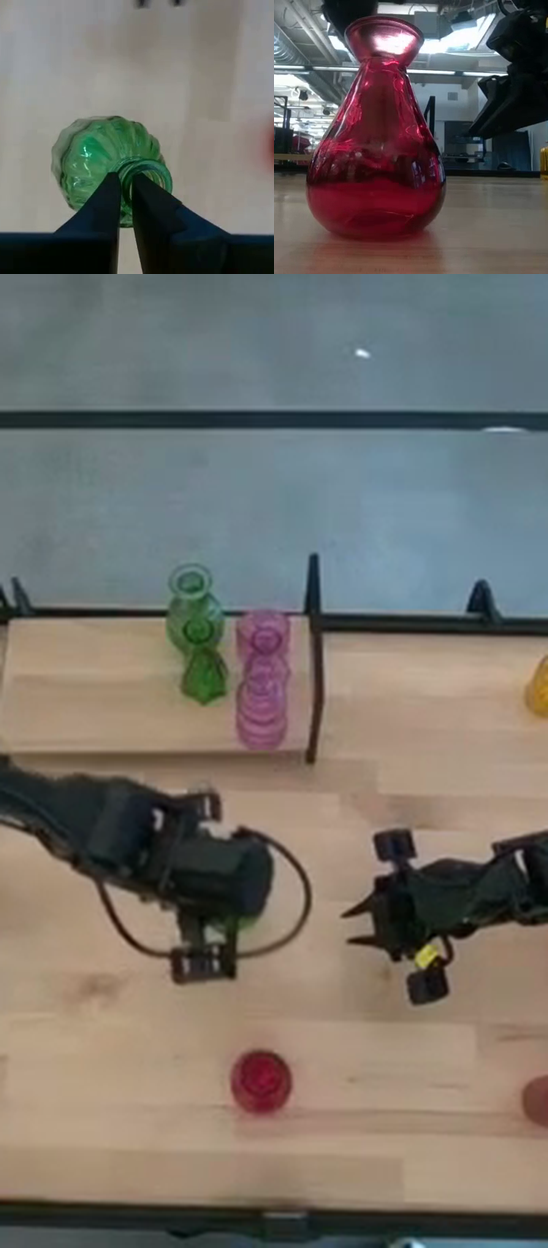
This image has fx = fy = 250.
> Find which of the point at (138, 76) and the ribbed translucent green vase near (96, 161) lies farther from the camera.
the point at (138, 76)
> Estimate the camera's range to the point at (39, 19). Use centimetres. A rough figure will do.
26 cm
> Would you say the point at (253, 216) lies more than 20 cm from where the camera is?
yes
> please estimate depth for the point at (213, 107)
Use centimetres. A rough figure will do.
27 cm
